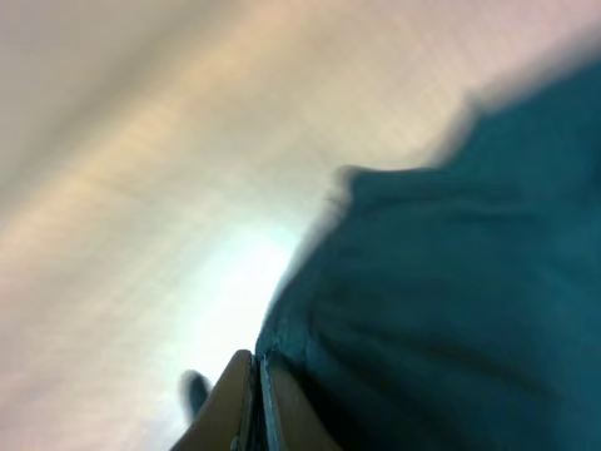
What's the z-distance of pixel (416, 48) from the camera in metres? A rough figure will do. Number only. 0.34
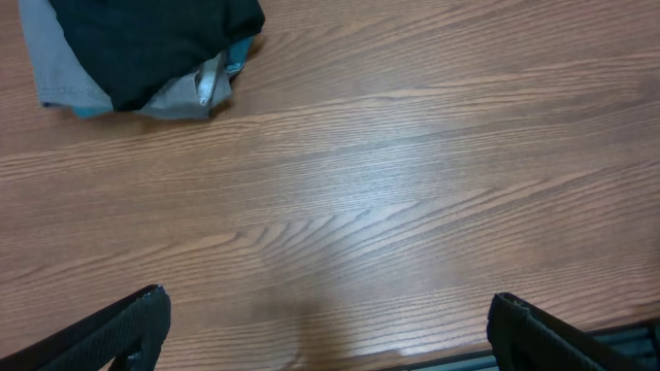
What's the z-distance of pixel (298, 199) from the camera in metres? A rough figure will do. Number only. 0.46
